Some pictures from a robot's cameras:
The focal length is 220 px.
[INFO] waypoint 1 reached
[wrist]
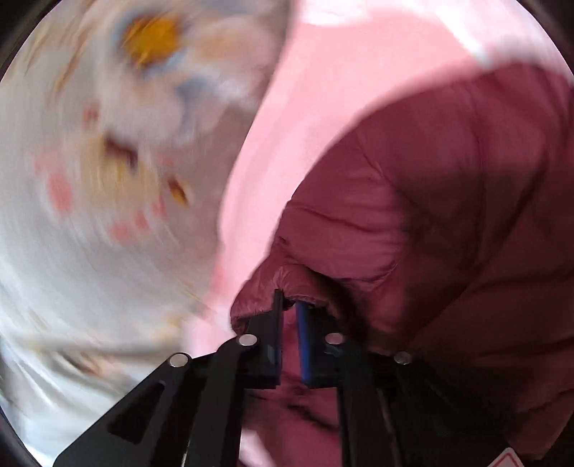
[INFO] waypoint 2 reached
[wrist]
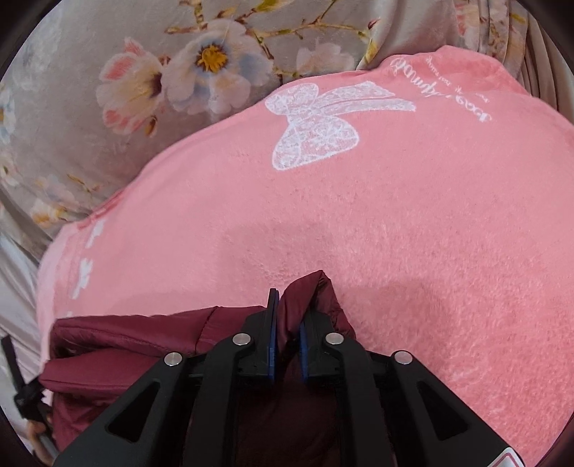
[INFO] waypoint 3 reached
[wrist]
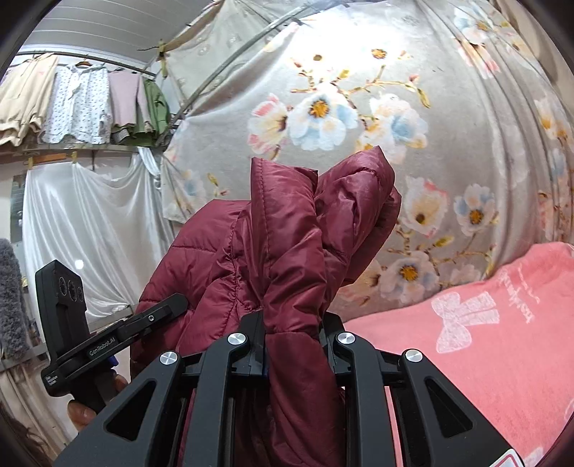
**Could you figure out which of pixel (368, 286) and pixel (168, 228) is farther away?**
Pixel (168, 228).

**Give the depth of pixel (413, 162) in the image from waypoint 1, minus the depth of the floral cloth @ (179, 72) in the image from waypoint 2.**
-0.212 m.

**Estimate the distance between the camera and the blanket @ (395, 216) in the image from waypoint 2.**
~0.144 m.

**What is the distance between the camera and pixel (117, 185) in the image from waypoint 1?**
~0.183 m.

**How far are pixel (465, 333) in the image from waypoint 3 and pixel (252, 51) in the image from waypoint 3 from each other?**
~1.230 m.

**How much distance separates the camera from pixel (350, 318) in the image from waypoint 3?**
~0.823 m.

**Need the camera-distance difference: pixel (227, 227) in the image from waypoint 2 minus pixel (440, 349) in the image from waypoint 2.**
~0.128 m.

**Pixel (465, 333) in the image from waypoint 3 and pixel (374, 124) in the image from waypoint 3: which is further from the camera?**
Pixel (374, 124) in the image from waypoint 3.

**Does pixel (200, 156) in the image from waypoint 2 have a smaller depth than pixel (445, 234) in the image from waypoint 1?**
No.

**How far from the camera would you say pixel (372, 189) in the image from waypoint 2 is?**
~0.168 m.

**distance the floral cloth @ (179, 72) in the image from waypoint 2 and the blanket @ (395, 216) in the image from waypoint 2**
~0.451 m.

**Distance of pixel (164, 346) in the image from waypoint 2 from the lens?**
~0.114 m.

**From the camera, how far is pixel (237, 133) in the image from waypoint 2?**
~0.345 m.

